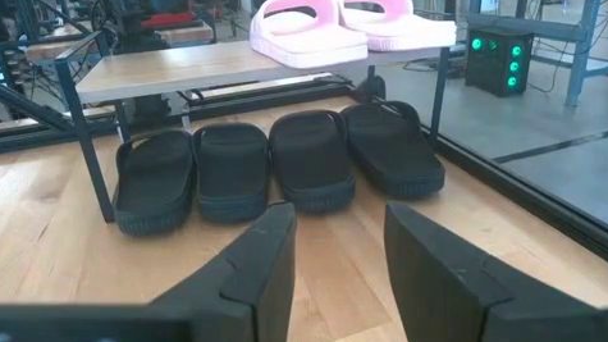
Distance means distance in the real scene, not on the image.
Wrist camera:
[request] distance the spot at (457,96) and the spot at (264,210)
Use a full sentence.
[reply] The Euclidean distance from the spot at (457,96) to the spot at (264,210) measures 3.057 metres.
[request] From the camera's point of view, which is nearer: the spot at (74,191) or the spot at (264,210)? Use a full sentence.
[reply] Measured from the camera, the closer of the spot at (74,191) and the spot at (264,210) is the spot at (264,210).
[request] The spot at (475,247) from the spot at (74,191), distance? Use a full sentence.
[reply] The actual distance between the spot at (475,247) and the spot at (74,191) is close to 0.562 metres.
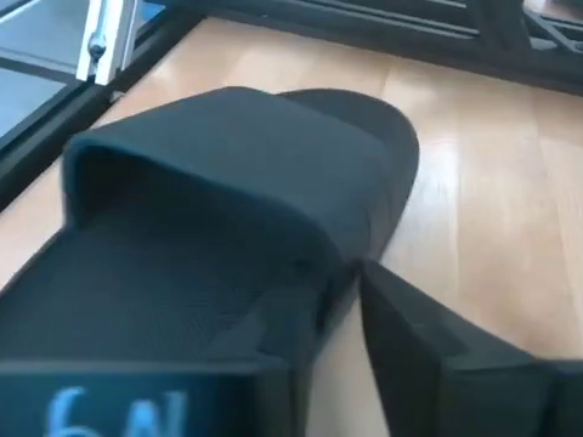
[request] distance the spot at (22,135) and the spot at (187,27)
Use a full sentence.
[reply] The Euclidean distance from the spot at (22,135) to the spot at (187,27) measures 0.139 metres.
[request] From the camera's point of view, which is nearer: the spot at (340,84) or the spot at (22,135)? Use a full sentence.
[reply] Measured from the camera, the closer of the spot at (340,84) and the spot at (22,135) is the spot at (22,135).
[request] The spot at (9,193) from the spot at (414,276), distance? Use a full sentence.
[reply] The actual distance between the spot at (9,193) and the spot at (414,276) is close to 0.176 metres.
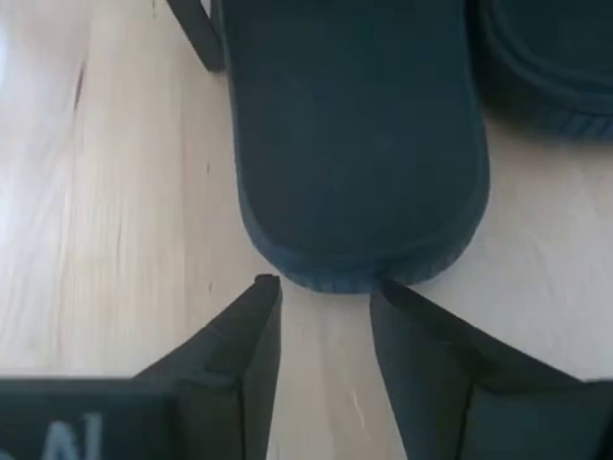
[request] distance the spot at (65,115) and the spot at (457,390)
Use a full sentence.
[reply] The Euclidean distance from the spot at (65,115) to the spot at (457,390) measures 0.198 metres.
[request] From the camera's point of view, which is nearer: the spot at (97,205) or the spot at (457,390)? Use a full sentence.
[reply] Measured from the camera, the closer of the spot at (97,205) and the spot at (457,390) is the spot at (457,390).
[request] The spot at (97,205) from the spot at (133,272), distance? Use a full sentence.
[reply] The actual distance between the spot at (97,205) and the spot at (133,272) is close to 0.036 metres.
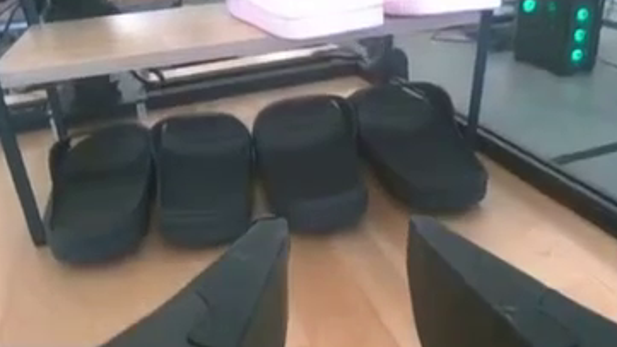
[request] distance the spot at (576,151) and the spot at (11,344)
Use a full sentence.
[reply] The Euclidean distance from the spot at (576,151) to the spot at (11,344) measures 2.353 metres.
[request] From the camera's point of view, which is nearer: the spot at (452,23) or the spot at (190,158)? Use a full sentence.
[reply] Measured from the camera, the closer of the spot at (452,23) and the spot at (190,158) is the spot at (452,23).
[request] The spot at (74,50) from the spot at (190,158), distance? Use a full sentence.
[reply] The actual distance between the spot at (74,50) and the spot at (190,158) is close to 0.138 metres.
